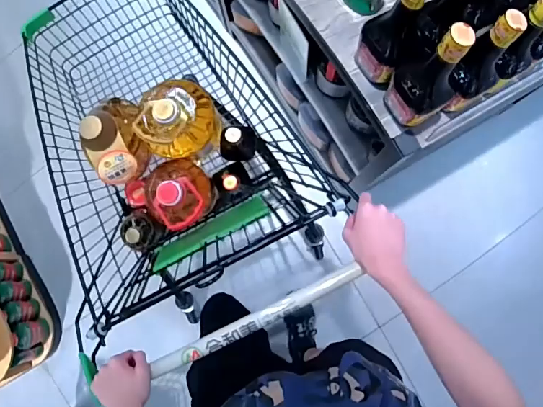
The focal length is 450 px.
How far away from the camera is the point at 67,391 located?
1.522m

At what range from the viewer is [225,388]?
749 mm

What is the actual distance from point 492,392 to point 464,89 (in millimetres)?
442

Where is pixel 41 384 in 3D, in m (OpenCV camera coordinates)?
(-0.943, 0.733, 1.543)

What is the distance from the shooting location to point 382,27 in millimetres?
583

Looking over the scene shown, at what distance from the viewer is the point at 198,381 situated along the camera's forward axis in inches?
30.87

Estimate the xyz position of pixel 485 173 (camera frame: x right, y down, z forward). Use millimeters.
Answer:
(818, -128, 1560)

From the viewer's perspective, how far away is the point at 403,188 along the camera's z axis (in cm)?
150.4

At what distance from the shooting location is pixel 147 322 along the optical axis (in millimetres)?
1728

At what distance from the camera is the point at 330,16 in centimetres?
75.3

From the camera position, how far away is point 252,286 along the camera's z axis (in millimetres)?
1583

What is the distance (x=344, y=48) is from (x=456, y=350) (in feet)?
1.773

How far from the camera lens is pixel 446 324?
46.9 centimetres

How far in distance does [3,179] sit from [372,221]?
162.6 centimetres

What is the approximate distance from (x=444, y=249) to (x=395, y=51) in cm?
109.8

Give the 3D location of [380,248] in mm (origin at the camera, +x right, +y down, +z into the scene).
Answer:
(146, 59, 583)
